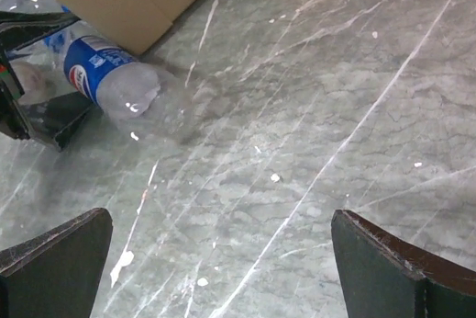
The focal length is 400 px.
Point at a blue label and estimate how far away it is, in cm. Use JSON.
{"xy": [95, 57], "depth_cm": 35.0}
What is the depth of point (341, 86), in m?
0.30
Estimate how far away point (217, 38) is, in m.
0.37
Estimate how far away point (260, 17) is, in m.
0.36
